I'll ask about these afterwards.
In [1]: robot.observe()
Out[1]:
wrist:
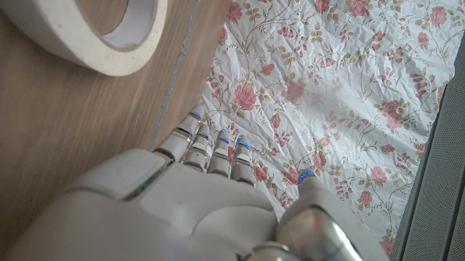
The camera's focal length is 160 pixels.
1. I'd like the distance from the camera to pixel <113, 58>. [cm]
~11.2 cm
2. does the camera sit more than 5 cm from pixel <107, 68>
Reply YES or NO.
YES
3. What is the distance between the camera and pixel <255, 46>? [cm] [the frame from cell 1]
~55.2 cm
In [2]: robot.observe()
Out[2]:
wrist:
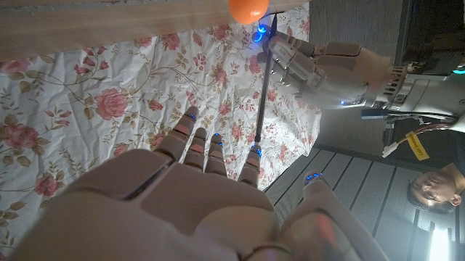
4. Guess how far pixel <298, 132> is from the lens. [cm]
~107.9 cm
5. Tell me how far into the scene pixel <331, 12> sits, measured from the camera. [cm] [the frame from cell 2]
~167.5 cm
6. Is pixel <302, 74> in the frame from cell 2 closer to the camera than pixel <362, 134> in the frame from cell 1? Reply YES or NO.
YES
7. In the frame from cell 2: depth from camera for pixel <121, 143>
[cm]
~50.8 cm
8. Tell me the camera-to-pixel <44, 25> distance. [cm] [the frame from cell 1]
~7.3 cm
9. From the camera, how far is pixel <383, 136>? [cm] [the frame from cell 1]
~58.4 cm
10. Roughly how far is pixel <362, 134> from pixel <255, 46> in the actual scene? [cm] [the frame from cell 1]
~47.8 cm
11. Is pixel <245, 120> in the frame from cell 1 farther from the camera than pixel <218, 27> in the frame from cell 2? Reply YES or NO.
NO
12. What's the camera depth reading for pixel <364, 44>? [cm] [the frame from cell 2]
~160.2 cm
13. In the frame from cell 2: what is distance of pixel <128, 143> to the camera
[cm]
~52.1 cm
